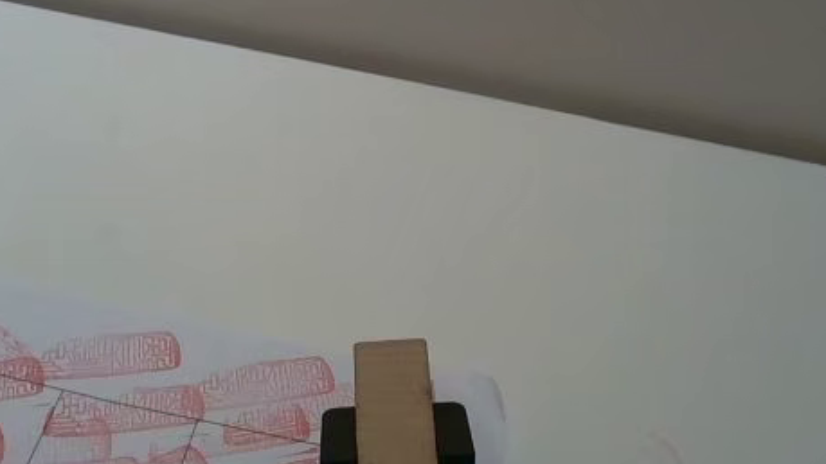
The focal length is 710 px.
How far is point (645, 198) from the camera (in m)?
0.202
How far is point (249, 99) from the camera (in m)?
0.223
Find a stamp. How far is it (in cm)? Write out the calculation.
Pixel: (99, 356)
Edge pixels: (42, 360), (180, 350)
Apparent span = √((180 - 42)² + (360 - 350)²) = 138 px
True span ≈ 3.6 cm
Distance from the camera = focal length · true span / apparent span = 710 · 3.6 / 138 = 18.5 cm
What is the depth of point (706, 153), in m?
0.209
